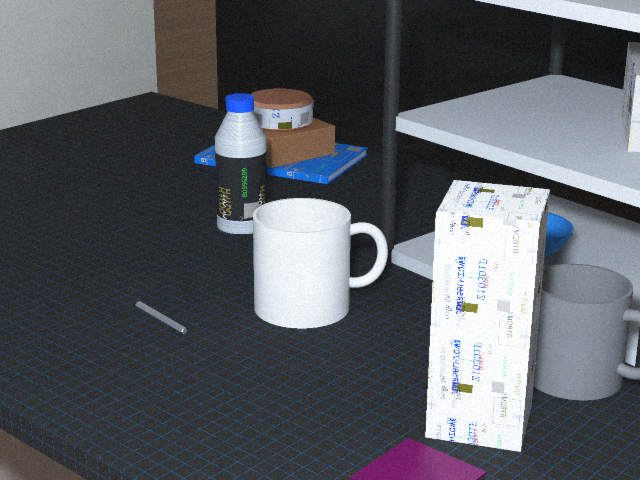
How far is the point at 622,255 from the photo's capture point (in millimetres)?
1209

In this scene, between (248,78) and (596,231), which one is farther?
(248,78)

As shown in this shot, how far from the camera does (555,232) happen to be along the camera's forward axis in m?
1.227

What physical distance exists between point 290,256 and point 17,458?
3.064 feet

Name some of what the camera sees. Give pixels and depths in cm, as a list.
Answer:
- bottle [240, 166]: 126.3 cm

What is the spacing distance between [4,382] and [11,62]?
0.755 meters

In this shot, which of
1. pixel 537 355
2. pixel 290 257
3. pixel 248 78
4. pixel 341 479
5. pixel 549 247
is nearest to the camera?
pixel 341 479

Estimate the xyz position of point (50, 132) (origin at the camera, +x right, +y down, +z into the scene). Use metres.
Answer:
(-0.368, -0.147, 1.633)

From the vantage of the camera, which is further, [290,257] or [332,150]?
[332,150]

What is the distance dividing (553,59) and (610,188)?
1.181 ft

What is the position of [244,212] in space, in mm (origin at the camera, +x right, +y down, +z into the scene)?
(-81, -30, 1283)

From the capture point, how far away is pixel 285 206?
112.6cm

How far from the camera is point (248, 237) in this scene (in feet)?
4.212

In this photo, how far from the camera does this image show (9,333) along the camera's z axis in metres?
1.068

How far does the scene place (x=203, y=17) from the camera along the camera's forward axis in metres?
6.193

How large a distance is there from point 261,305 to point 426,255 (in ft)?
0.659

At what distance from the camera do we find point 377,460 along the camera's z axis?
0.876 m

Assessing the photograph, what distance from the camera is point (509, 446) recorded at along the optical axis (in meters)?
0.892
